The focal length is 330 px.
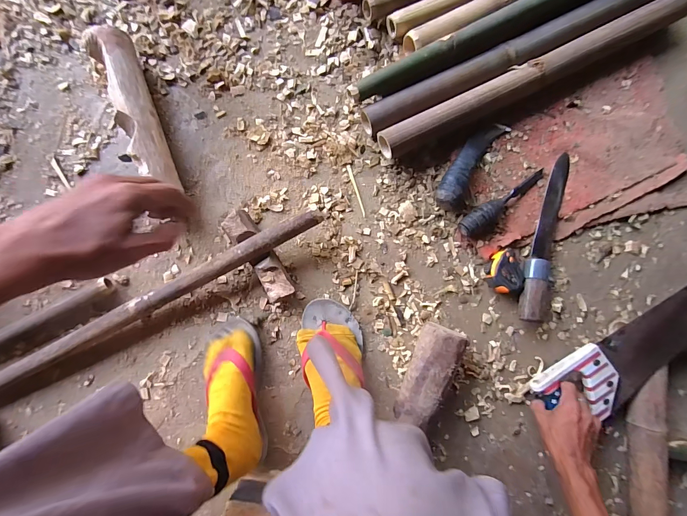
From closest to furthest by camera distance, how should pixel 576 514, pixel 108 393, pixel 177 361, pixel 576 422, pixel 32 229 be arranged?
pixel 32 229, pixel 108 393, pixel 576 514, pixel 576 422, pixel 177 361

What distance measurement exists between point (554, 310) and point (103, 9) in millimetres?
953

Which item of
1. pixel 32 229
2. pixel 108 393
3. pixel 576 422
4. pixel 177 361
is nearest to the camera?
pixel 32 229

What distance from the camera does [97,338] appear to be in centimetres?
52.2

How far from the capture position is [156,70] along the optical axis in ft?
1.901

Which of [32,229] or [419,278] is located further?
[419,278]

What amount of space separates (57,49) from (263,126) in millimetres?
373

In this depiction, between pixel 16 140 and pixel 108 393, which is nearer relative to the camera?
pixel 108 393

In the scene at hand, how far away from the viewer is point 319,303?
0.554 metres

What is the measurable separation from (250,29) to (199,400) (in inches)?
26.08

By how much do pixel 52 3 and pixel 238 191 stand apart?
1.466 ft

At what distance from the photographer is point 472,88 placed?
1.850 ft

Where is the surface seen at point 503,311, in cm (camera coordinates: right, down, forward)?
(28.1, 9.3, 57.4)

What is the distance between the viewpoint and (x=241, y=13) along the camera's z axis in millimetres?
592

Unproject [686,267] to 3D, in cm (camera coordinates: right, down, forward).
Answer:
(62.2, 1.8, 59.2)

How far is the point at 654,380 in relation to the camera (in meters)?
0.512

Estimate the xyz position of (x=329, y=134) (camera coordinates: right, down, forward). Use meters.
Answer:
(-0.025, -0.224, 0.592)

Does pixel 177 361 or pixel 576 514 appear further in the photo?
pixel 177 361

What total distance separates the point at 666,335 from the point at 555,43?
516mm

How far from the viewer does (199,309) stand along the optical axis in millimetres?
565

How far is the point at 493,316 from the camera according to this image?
1.889ft

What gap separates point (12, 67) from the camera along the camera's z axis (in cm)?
55.6

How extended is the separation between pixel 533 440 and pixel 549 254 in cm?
32.0
